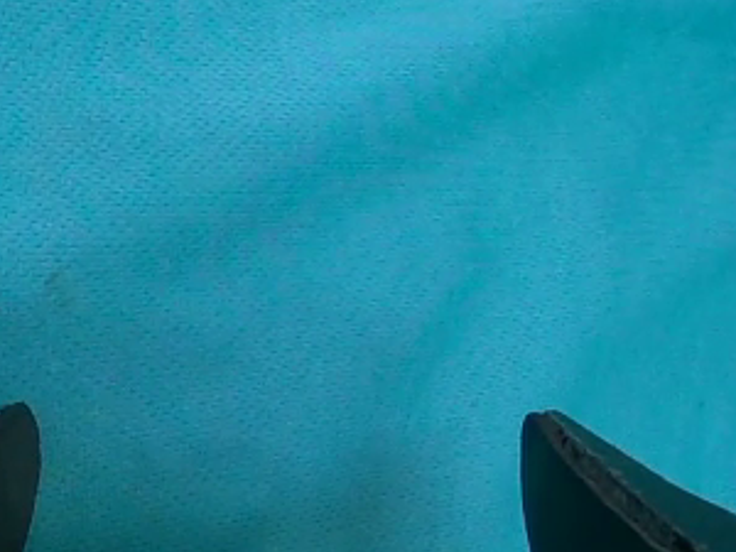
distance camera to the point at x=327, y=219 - 18.0 centimetres
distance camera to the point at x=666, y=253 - 23.0 centimetres
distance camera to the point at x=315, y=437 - 17.1 centimetres
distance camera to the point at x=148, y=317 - 15.8 centimetres
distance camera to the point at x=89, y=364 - 15.1 centimetres
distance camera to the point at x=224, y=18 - 17.6 centimetres
